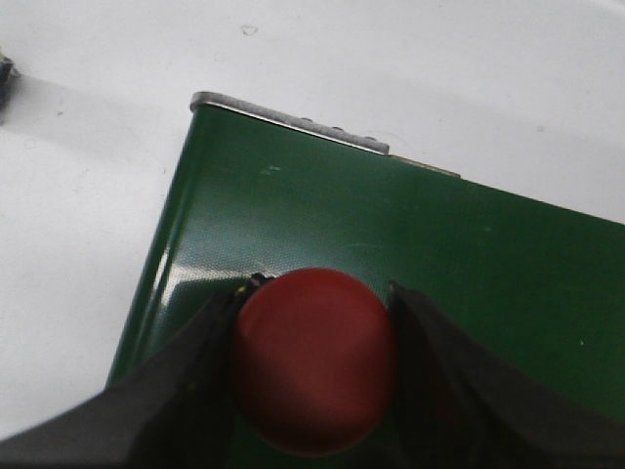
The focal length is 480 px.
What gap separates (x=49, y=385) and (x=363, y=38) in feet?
0.799

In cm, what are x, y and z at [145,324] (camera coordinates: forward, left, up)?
(17.2, 6.0, -4.0)

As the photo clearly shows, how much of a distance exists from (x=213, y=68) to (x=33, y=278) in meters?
0.139

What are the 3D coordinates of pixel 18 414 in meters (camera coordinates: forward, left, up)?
(0.217, 0.133, -0.091)

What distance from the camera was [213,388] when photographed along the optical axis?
9.4cm

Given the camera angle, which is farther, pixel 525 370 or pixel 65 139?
pixel 65 139

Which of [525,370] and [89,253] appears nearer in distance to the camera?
[525,370]

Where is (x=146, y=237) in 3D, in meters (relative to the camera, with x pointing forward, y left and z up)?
(0.240, 0.083, -0.013)

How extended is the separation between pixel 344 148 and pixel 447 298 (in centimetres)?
7.3

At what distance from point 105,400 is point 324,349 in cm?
4.8

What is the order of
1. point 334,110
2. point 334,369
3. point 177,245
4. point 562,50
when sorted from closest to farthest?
point 334,369 < point 177,245 < point 334,110 < point 562,50

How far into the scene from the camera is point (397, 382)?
4.48 inches

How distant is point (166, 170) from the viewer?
247 mm

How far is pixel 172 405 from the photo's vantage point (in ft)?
0.235

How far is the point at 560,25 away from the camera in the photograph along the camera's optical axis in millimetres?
306

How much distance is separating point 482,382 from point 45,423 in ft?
0.217

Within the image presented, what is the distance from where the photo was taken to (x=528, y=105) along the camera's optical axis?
0.292 m

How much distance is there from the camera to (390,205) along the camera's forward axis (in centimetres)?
19.3

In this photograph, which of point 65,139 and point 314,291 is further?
point 65,139

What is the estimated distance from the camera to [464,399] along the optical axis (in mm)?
78

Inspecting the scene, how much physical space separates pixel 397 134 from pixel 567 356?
0.462ft

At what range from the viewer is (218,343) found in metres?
0.099

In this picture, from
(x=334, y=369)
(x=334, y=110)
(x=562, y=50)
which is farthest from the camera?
(x=562, y=50)
